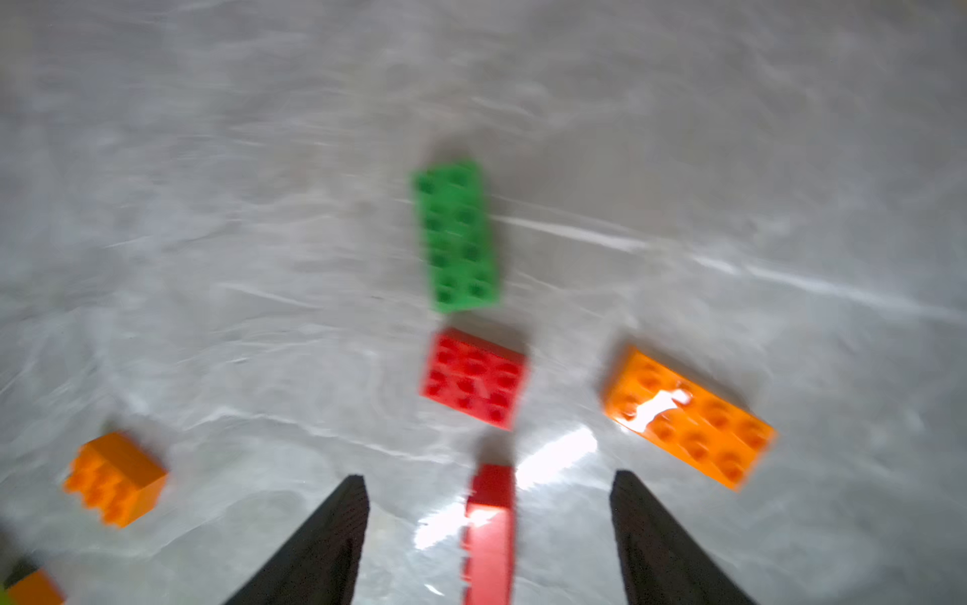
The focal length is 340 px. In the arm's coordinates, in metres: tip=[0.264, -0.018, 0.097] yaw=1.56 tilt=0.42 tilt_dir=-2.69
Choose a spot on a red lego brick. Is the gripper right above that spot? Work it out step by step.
Red lego brick: pixel (475, 372)
Going straight down, the gripper lands at: (512, 398)
Offset right in the image ≈ -0.018 m
Offset up in the image ≈ 0.012 m
Image right, in the arm's axes = (cos(yaw), sin(yaw)) = (cos(1.56), sin(1.56)) = (0.011, 1.000)
Image up, in the arm's axes = (-sin(yaw), cos(yaw)) = (-1.000, 0.011)
Move = offset right * image right + offset up * image up = -0.018 * (0.011, 1.000) + 0.012 * (-1.000, 0.011) = (-0.012, -0.018) m
Target = tip + move = (0.264, -0.018) + (-0.012, -0.018) = (0.252, -0.036) m
Length of the move = sqrt((-0.012)^2 + (-0.018)^2) = 0.022 m
Lined up (within 0.02 m)? 0.022 >= 0.02, so no
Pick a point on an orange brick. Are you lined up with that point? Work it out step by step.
Orange brick: pixel (116, 477)
Going straight down, the gripper lands at: (512, 398)
Offset right in the image ≈ -0.253 m
Offset up in the image ≈ -0.067 m
Image right, in the arm's axes = (cos(yaw), sin(yaw)) = (cos(1.56), sin(1.56)) = (0.011, 1.000)
Image up, in the arm's axes = (-sin(yaw), cos(yaw)) = (-1.000, 0.011)
Move = offset right * image right + offset up * image up = -0.253 * (0.011, 1.000) + (-0.067) * (-1.000, 0.011) = (0.064, -0.254) m
Target = tip + move = (0.264, -0.018) + (0.064, -0.254) = (0.328, -0.272) m
Length of the move = sqrt(0.064^2 + (-0.254)^2) = 0.262 m
Lined up (within 0.02 m)? 0.262 >= 0.02, so no
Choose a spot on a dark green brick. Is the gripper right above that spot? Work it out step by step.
Dark green brick: pixel (448, 187)
Going straight down, the gripper lands at: (512, 398)
Offset right in the image ≈ -0.030 m
Offset up in the image ≈ 0.094 m
Image right, in the arm's axes = (cos(yaw), sin(yaw)) = (cos(1.56), sin(1.56)) = (0.011, 1.000)
Image up, in the arm's axes = (-sin(yaw), cos(yaw)) = (-1.000, 0.011)
Move = offset right * image right + offset up * image up = -0.030 * (0.011, 1.000) + 0.094 * (-1.000, 0.011) = (-0.094, -0.029) m
Target = tip + move = (0.264, -0.018) + (-0.094, -0.029) = (0.170, -0.047) m
Length of the move = sqrt((-0.094)^2 + (-0.029)^2) = 0.098 m
Lined up (within 0.02 m)? 0.098 >= 0.02, so no
